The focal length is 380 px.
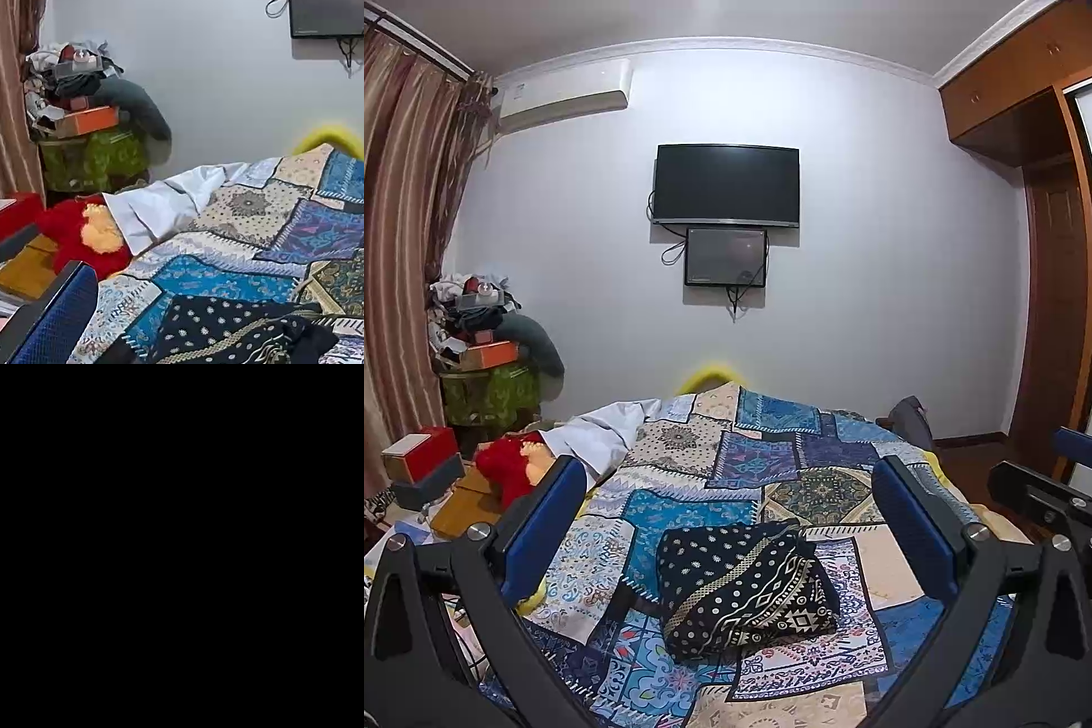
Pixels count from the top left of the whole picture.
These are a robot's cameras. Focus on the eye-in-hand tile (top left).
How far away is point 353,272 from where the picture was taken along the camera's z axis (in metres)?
0.59

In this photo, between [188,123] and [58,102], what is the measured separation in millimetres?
737

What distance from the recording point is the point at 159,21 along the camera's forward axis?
75.61 inches

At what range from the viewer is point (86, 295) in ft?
0.39

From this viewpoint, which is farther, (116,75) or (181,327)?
(116,75)

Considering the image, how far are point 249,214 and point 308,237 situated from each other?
0.505ft

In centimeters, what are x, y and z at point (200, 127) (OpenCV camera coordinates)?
(9.6, -28.8, 201.4)

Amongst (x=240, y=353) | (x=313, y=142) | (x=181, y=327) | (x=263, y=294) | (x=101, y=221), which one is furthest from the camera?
(x=313, y=142)

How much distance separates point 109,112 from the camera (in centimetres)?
185.6

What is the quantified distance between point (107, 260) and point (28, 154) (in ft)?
4.42

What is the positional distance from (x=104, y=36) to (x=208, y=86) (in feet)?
2.43

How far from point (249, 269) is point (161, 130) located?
1.43m

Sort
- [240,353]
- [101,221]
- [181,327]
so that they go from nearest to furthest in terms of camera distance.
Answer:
[240,353], [181,327], [101,221]

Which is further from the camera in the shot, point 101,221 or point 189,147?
point 189,147

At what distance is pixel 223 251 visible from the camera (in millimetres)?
809

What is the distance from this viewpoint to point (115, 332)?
21.83 inches

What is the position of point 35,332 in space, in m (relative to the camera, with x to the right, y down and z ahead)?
(-0.041, 0.040, 0.092)

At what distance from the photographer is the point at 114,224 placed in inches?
35.11

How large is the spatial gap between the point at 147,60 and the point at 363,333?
185.0 centimetres

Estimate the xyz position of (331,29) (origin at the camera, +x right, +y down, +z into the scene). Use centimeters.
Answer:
(63.4, -66.4, 145.5)

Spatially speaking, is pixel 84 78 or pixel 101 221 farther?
pixel 84 78

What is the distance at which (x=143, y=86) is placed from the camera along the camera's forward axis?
209.5cm

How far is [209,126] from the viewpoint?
198.5 cm
